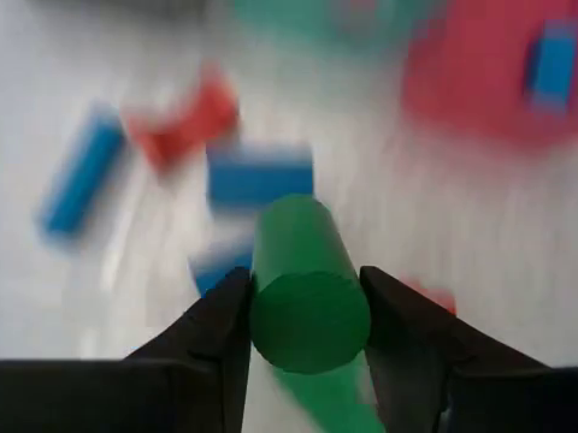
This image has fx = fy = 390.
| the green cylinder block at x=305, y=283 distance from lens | 8.7 centimeters |
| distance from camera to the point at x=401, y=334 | 7.5 centimeters |
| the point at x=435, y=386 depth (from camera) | 6.4 centimeters |
